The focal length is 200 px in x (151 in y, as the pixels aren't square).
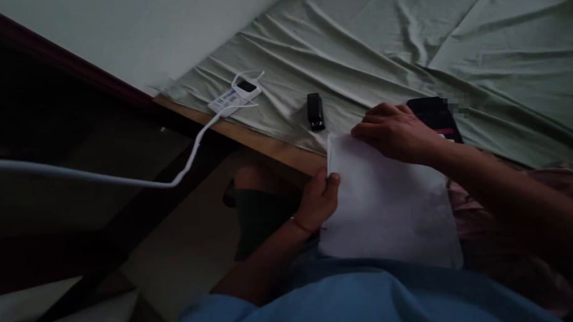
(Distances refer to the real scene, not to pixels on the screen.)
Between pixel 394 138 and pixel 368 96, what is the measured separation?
0.274 m

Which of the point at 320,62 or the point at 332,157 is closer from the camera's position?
the point at 332,157

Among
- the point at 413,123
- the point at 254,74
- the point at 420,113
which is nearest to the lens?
the point at 413,123

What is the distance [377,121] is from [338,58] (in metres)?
0.398

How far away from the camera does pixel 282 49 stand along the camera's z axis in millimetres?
600

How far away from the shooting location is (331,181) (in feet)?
1.081

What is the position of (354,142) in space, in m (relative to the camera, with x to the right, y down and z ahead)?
(0.117, -0.043, 0.326)

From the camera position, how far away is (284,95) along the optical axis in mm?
529

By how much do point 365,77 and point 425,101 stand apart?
6.95 inches

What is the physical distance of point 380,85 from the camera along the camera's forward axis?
455 millimetres

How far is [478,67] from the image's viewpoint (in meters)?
0.389

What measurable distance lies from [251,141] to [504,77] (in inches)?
24.43

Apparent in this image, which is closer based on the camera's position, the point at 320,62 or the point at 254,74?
the point at 320,62

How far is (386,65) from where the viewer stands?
46.7cm

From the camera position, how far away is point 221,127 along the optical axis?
1.829 ft

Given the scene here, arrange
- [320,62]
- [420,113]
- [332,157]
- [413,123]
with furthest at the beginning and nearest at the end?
[320,62]
[420,113]
[332,157]
[413,123]

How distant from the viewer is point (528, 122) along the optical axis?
12.48 inches

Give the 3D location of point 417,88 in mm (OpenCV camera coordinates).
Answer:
(316, -233, 422)

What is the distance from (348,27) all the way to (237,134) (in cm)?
56.4

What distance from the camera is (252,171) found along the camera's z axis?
1.905 ft

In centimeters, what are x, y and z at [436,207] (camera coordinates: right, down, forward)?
(25.6, 10.5, 30.7)

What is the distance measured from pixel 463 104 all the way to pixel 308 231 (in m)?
0.451

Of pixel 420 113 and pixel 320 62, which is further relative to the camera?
pixel 320 62
